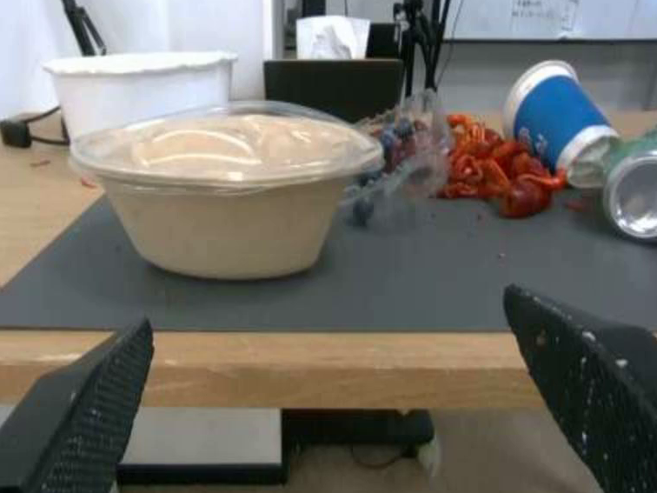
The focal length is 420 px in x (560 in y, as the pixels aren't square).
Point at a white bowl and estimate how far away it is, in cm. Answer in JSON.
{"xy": [121, 89], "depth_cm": 43.5}
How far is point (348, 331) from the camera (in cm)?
24.6
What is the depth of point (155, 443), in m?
1.126
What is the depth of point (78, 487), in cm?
8.0
